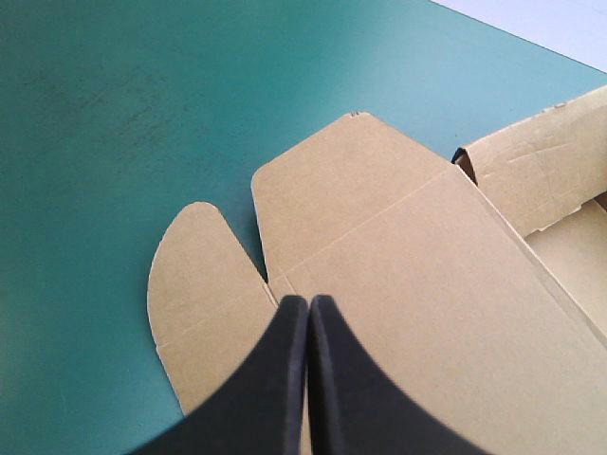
Judging by eye, the surface at [392, 227] is 38.0 centimetres from the camera.
The segment joining the box located at [408, 238] and the surface at [17, 355] has a length of 31.1 centimetres.
In camera coordinates, the box located at [408, 238] has a depth of 37.4 centimetres.
